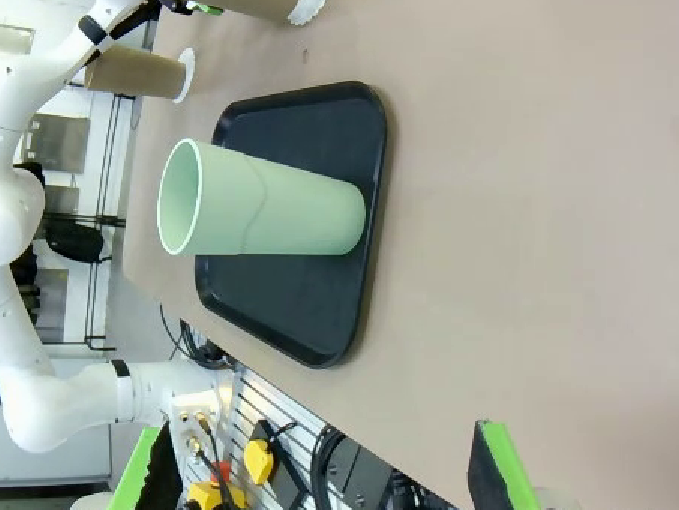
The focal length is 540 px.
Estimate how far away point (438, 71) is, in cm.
39.9
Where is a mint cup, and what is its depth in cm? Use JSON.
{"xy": [228, 201], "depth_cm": 37.7}
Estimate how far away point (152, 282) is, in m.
0.92
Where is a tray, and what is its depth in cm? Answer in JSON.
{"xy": [299, 302], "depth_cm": 54.5}
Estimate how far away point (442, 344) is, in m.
0.39
